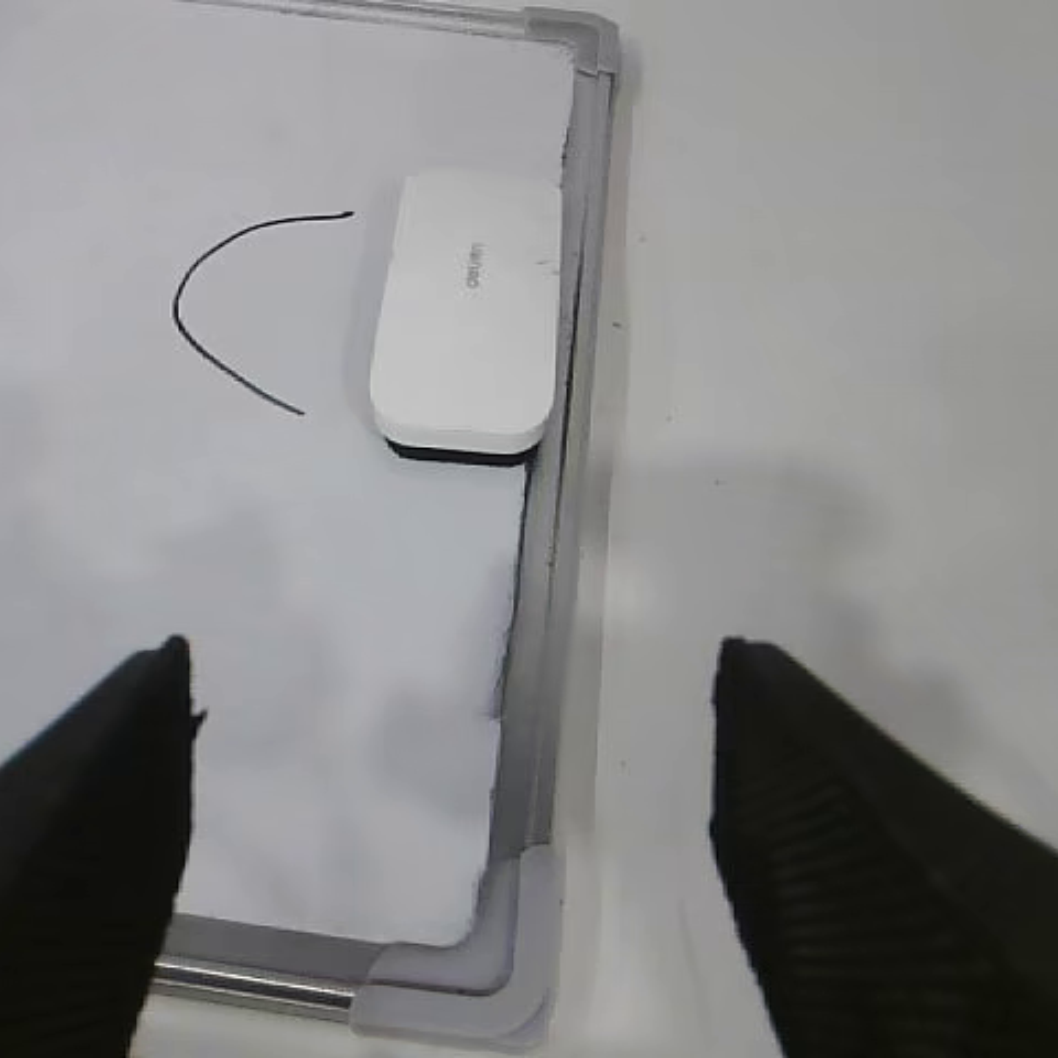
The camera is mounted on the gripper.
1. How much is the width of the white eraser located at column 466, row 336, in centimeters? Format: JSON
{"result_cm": 6.3}
